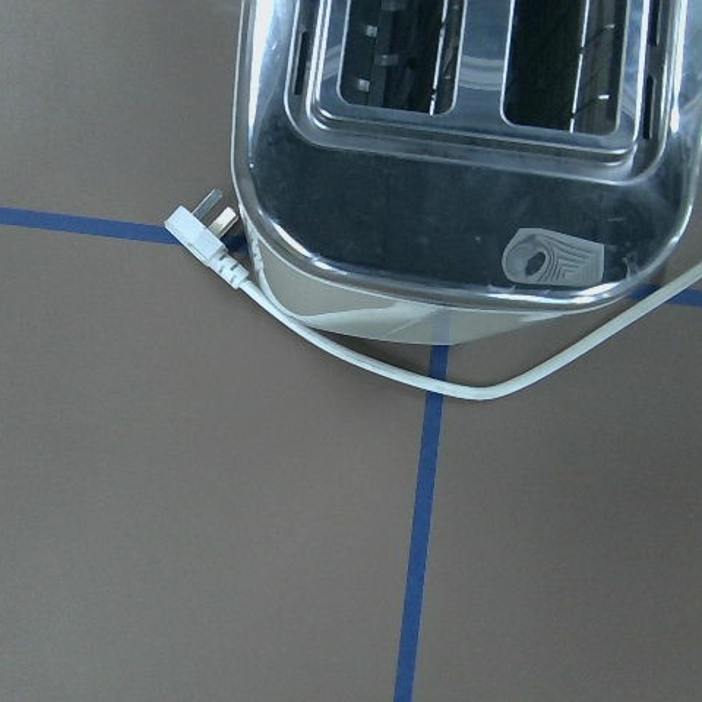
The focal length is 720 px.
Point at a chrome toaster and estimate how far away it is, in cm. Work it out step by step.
Position in the image: (464, 132)
Edge pixels: (234, 171), (698, 171)
Apparent size = 698 − 234 = 464 px
Actual size ≈ 14.4 cm
Depth = focal length × actual size ÷ apparent size = 720 × 14.4 ÷ 464 = 22.3 cm
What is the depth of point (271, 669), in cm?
38.8
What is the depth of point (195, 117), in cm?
41.2
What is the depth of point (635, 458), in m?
0.403
